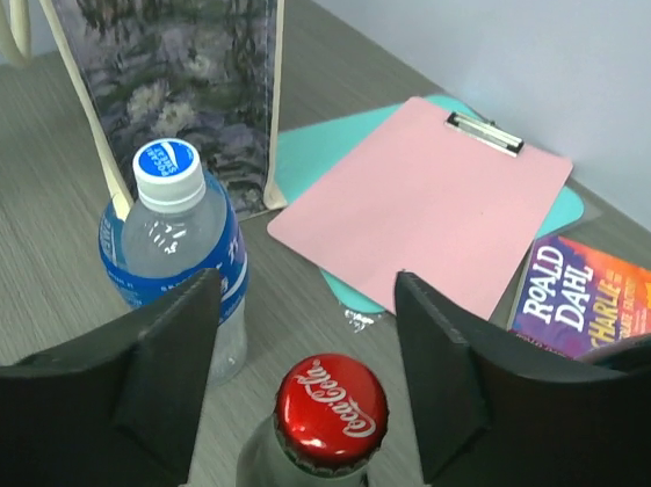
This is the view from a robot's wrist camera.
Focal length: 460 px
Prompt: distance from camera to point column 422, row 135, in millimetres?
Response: 553

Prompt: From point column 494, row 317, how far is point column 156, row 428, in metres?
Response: 0.364

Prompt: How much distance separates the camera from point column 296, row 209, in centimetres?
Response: 46.2

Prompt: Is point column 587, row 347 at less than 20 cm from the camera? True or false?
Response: false

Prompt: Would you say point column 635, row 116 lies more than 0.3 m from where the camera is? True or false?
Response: true

